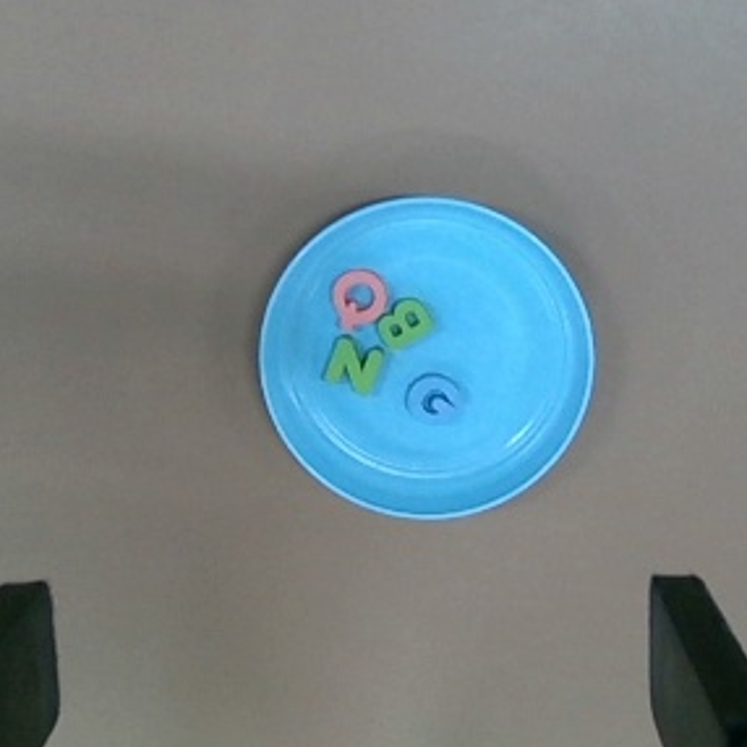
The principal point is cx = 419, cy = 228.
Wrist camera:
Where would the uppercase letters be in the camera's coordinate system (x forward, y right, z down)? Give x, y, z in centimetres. (61.4, -3.5, 8.2)
